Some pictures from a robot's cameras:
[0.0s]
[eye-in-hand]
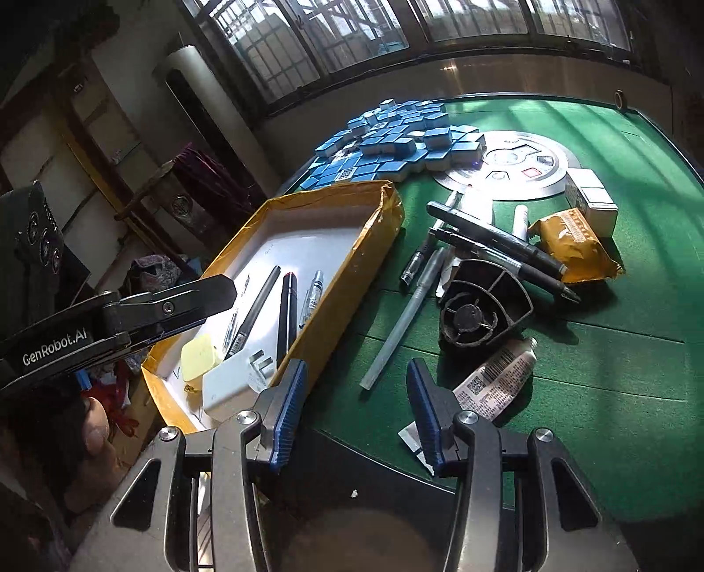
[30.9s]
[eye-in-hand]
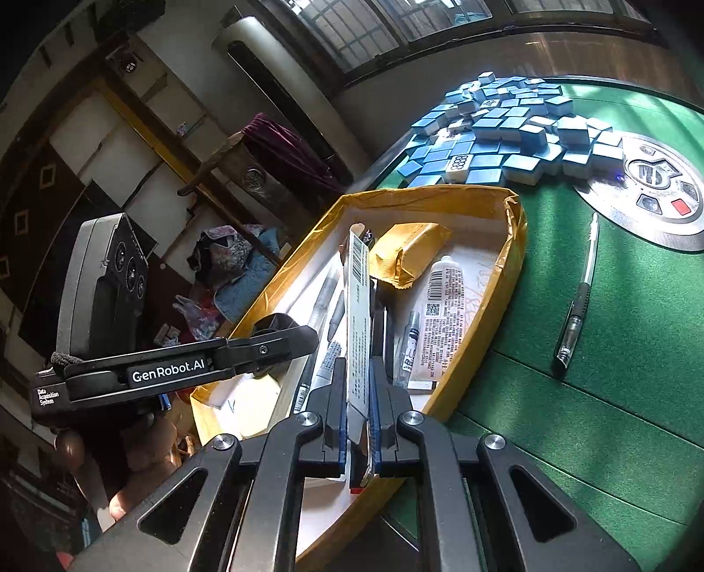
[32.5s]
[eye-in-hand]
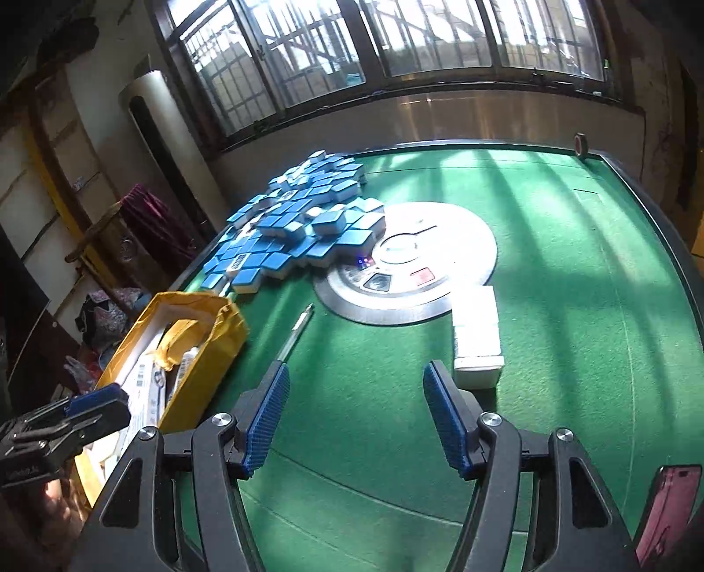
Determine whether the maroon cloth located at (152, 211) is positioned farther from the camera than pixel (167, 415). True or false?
True
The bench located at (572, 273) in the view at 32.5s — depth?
About 22 cm
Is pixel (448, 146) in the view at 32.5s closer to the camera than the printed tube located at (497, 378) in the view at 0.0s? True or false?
False
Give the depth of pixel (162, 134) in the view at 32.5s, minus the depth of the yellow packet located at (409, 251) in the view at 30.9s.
94 cm
